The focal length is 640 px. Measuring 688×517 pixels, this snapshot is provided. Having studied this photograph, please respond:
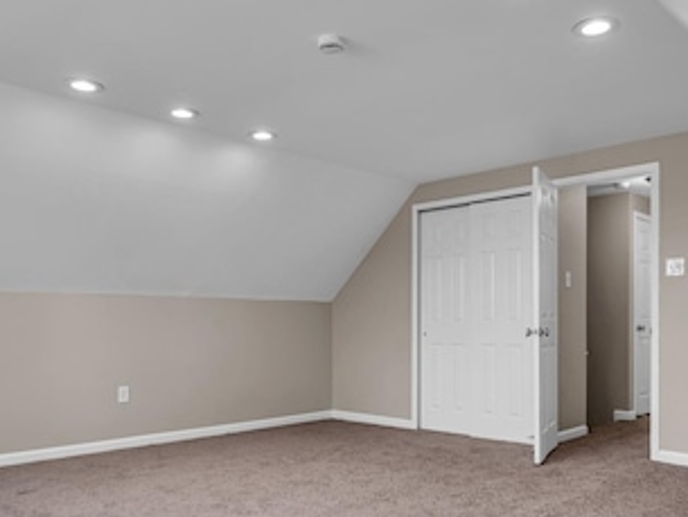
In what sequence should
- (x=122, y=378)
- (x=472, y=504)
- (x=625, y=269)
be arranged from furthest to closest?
(x=625, y=269), (x=122, y=378), (x=472, y=504)

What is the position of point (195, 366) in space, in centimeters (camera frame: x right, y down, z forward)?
(-129, 97, 559)

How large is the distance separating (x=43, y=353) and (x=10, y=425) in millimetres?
552

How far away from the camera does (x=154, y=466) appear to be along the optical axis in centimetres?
441

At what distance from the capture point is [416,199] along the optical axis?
604cm

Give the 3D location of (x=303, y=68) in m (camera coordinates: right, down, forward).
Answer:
(-0.20, -0.95, 3.39)

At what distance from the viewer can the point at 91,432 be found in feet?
16.2

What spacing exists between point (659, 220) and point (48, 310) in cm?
446

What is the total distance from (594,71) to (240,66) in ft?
5.94

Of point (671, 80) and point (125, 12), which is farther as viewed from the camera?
point (671, 80)

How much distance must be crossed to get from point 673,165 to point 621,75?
1.35m

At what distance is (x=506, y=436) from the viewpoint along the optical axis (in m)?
5.19

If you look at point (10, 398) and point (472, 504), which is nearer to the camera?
point (472, 504)

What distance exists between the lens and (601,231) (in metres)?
6.54

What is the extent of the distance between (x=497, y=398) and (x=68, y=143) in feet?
12.2

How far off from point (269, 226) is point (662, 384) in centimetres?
329

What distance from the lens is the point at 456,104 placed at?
3.90 metres

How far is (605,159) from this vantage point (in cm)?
478

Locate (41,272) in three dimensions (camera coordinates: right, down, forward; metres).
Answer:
(-2.16, 0.12, 4.70)

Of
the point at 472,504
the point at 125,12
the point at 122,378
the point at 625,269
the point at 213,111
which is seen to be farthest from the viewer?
the point at 625,269

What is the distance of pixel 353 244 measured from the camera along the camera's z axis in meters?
6.20

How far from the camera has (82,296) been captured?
5015 mm

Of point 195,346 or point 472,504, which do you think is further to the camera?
point 195,346
